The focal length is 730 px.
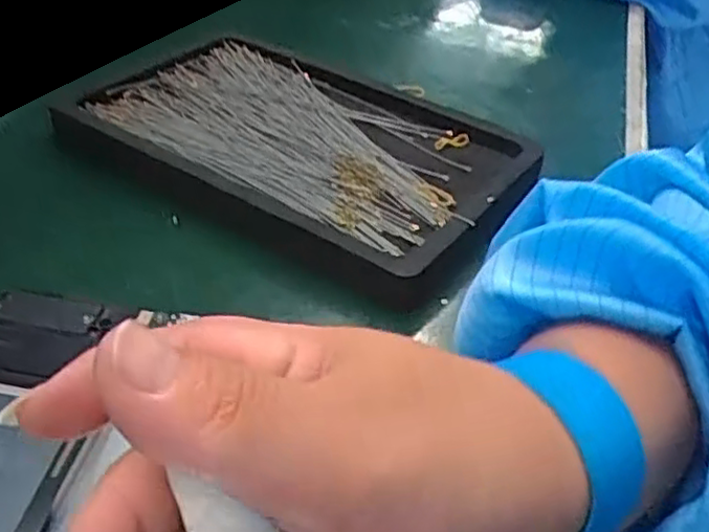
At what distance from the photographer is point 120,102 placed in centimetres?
44.1

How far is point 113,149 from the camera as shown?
0.394 meters

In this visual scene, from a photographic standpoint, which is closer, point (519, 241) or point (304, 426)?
point (304, 426)

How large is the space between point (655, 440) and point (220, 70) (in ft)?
1.211

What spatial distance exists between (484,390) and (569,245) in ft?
0.197

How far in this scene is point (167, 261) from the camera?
0.350 metres

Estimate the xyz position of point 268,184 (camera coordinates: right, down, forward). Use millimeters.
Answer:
(-44, -41, 374)

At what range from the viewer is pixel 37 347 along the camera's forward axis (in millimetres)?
261

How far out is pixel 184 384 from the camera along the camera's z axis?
13.2 centimetres

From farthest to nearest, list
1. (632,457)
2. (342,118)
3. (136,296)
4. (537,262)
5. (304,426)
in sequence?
1. (342,118)
2. (136,296)
3. (537,262)
4. (632,457)
5. (304,426)

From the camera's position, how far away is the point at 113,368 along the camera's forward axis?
12.9 cm

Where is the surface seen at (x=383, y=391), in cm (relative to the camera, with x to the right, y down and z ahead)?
(0.6, 2.5, 14.8)

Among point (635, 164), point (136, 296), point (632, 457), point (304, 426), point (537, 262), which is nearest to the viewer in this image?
point (304, 426)

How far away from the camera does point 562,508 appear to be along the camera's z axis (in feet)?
0.526

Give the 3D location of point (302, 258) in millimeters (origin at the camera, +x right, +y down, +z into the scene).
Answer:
(-24, -4, 338)

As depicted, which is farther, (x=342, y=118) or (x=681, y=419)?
(x=342, y=118)

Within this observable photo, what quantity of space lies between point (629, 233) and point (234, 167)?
0.244m

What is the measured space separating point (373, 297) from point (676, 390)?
15.8cm

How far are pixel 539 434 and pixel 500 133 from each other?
0.986ft

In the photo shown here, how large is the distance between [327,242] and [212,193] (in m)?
0.068

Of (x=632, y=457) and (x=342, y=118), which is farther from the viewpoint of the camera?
(x=342, y=118)

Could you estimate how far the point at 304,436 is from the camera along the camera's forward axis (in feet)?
0.449

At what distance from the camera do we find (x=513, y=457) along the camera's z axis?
15.3cm
